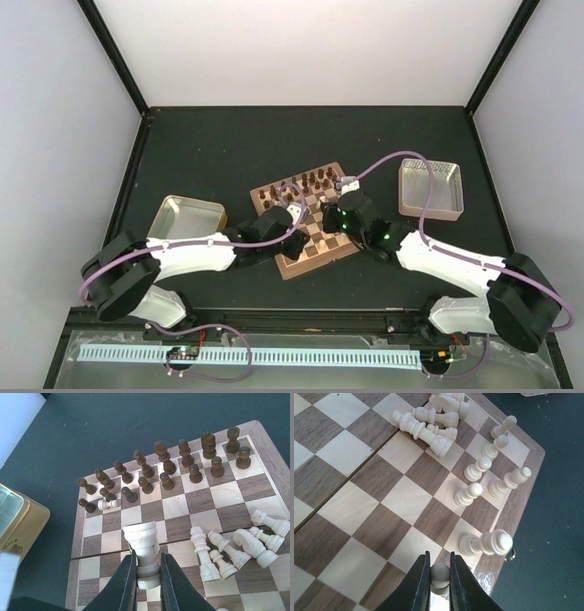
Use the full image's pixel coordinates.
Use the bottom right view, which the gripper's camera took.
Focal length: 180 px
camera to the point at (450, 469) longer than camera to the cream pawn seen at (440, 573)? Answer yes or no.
Yes.

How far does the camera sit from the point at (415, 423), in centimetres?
14.6 centimetres.

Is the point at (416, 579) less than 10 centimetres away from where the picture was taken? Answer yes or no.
Yes.

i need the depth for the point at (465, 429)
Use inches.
Estimated at 7.2 inches.

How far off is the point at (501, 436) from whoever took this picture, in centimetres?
It's about 16.1 centimetres away.

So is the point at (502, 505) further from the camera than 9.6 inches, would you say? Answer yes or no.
No.

